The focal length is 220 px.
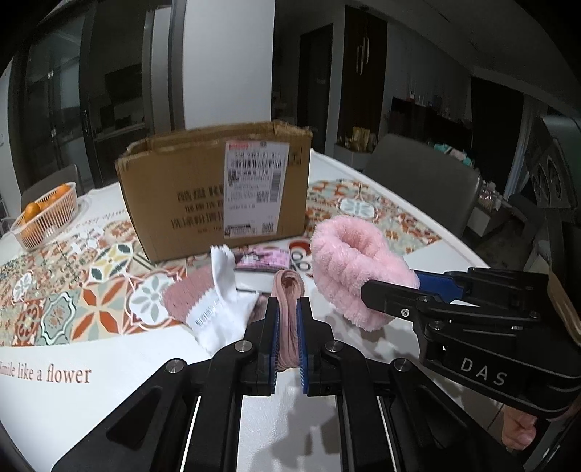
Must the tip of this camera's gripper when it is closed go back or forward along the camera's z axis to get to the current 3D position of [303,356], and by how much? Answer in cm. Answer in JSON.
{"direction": "back", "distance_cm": 5.1}

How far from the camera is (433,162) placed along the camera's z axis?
1.440ft

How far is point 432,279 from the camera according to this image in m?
0.129

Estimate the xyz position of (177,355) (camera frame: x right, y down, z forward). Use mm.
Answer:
(-105, 103, 176)

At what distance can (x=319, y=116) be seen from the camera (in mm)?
2672

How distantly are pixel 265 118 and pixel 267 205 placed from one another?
1354 mm

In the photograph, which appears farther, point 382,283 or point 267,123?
point 267,123

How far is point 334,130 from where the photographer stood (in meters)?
2.419

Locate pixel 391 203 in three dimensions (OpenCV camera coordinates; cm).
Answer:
(22.5, -9.3, 44.0)

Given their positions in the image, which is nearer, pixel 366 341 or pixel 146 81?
pixel 366 341

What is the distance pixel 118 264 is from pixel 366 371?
0.345 metres

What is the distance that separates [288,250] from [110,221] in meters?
0.380

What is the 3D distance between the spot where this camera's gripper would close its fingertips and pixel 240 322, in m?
0.061

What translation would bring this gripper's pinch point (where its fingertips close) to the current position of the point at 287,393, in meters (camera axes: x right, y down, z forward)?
(0.000, 0.087, 0.027)

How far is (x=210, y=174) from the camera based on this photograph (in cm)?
22.7

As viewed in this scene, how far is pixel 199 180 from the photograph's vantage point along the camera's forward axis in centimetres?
22.7

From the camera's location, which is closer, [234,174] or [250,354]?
[250,354]

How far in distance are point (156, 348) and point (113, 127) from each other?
12.702 ft

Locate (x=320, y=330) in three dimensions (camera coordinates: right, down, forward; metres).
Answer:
(0.014, 0.037, 0.094)

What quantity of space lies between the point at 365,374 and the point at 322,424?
0.121 metres

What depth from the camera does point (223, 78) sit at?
3.487 feet

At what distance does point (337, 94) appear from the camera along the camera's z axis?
2.141 m

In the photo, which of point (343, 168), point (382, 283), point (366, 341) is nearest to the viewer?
point (382, 283)

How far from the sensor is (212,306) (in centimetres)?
18.0

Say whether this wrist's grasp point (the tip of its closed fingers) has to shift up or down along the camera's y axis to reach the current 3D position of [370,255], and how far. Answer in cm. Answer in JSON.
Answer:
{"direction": "up", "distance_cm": 2.9}

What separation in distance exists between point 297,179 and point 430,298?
0.217 m

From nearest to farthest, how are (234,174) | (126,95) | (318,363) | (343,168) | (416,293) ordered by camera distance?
1. (318,363)
2. (416,293)
3. (234,174)
4. (343,168)
5. (126,95)
